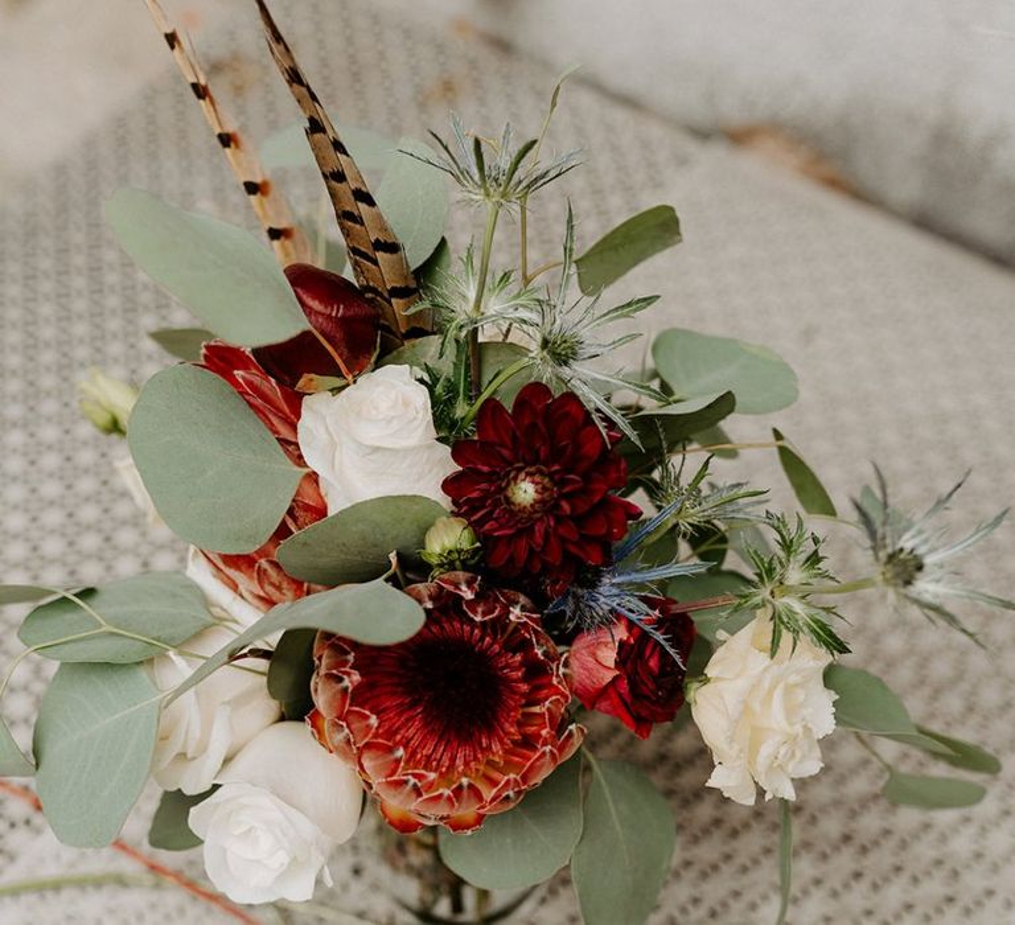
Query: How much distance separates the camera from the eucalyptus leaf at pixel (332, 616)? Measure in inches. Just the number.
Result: 23.1
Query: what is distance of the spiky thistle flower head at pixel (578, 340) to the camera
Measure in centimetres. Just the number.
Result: 63.1
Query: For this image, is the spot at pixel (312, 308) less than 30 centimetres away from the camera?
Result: No
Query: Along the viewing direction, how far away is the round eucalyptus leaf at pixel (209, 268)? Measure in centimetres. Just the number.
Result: 61.3
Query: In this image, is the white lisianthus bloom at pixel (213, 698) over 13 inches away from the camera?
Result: Yes
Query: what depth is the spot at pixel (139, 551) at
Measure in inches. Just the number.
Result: 38.4
